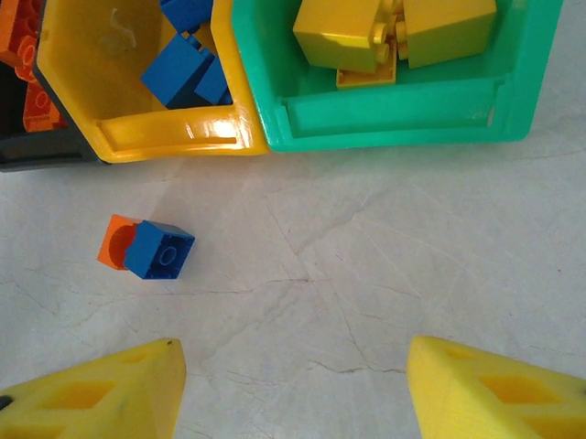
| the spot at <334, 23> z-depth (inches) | 6.5 |
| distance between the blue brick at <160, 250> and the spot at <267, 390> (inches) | 4.1 |
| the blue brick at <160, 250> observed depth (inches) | 8.6 |
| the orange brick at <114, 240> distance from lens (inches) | 8.9 |
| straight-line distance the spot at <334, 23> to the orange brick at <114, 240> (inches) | 7.0 |
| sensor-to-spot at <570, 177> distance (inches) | 6.6 |
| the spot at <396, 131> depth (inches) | 6.3 |
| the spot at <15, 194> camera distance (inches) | 12.5 |
